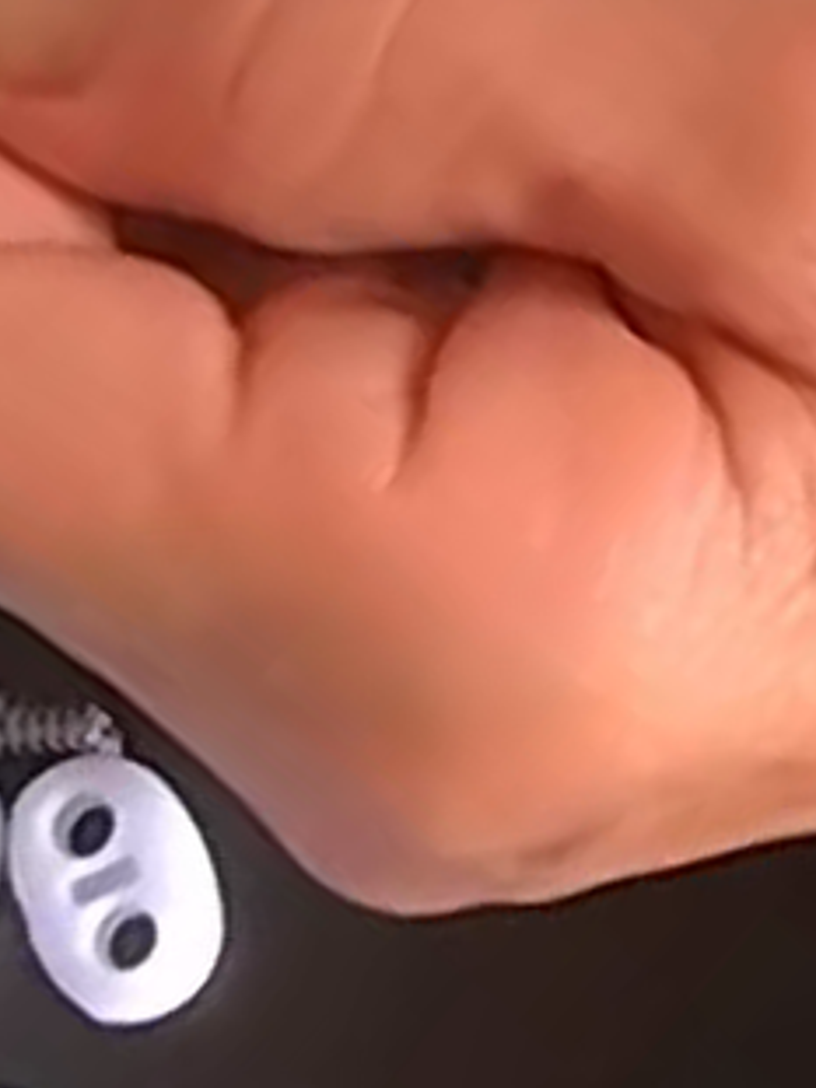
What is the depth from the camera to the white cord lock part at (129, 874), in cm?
19.4
